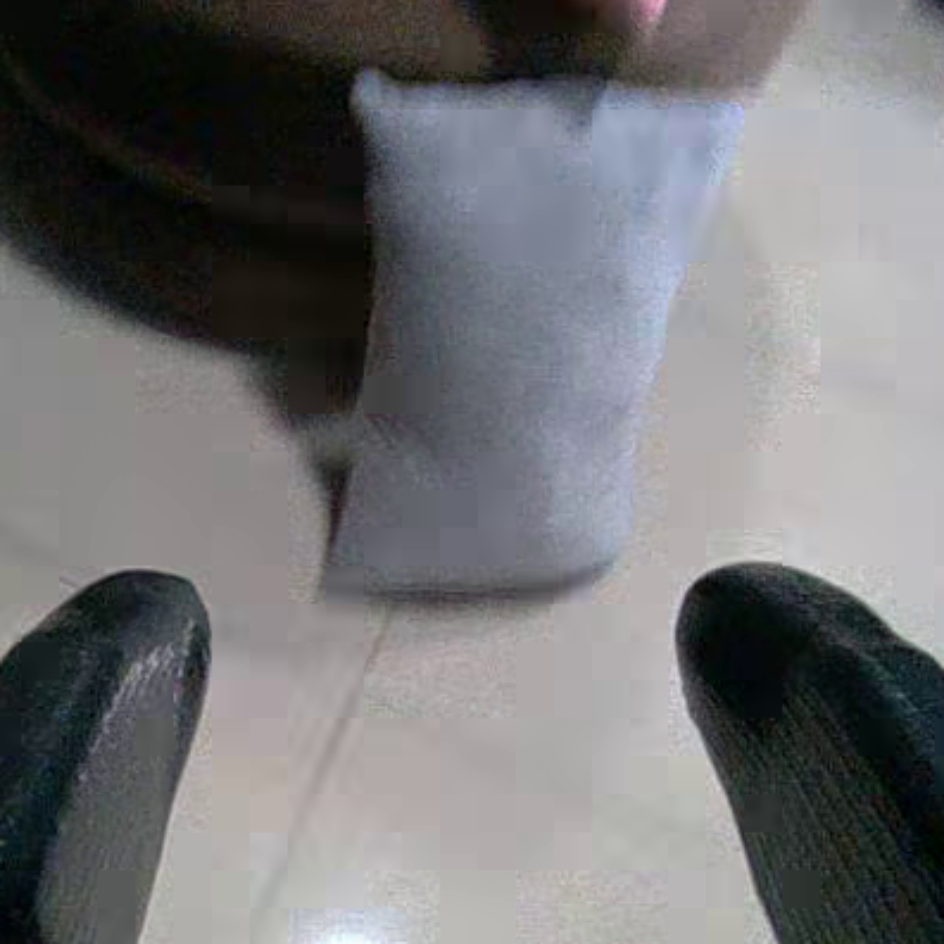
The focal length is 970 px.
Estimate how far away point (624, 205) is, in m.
0.652
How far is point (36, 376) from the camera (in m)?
0.856
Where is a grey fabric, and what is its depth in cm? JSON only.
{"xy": [540, 208], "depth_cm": 63.2}
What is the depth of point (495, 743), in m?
0.761
